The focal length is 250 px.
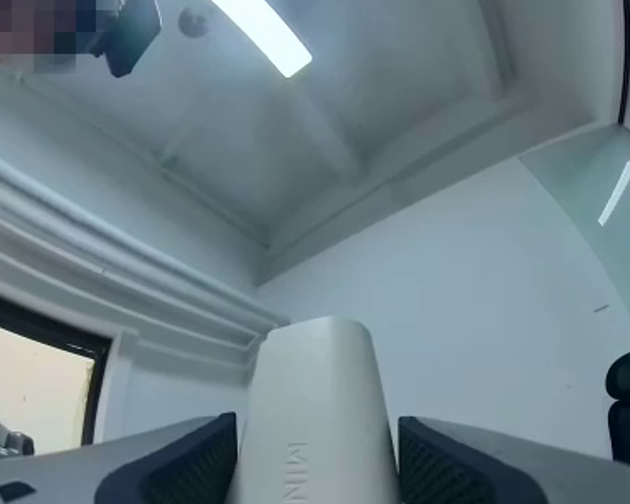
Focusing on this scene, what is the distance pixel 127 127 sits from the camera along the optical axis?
6.974ft

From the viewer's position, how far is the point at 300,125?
2.48m

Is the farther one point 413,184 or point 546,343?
point 413,184

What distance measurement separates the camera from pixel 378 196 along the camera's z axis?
258.4 cm

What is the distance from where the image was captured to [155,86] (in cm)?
195.4

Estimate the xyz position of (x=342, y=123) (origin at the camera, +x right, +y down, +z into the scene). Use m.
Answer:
(0.288, -1.342, 2.578)

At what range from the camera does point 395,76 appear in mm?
2273

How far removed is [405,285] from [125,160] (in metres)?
2.71

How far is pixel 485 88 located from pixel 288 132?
219.3cm

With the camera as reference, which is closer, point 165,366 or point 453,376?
point 453,376

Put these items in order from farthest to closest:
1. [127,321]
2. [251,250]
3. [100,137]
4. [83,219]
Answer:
[251,250]
[100,137]
[127,321]
[83,219]

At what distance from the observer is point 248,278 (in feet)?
8.94

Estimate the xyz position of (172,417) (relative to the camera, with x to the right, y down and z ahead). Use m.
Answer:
(-1.018, 1.139, 1.423)

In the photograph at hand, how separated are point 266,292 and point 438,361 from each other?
1.78m

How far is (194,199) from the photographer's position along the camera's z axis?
8.722ft

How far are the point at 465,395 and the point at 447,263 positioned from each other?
2.682 feet

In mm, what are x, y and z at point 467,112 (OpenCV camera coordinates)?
(1579, -1509, 2353)

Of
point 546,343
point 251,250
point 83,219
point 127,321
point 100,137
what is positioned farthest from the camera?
point 251,250

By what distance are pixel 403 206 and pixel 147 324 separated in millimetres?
2398

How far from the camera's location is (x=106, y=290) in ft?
4.92

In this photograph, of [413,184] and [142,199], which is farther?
[413,184]

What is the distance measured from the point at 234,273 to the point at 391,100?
7.951 feet

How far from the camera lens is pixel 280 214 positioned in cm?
323.0
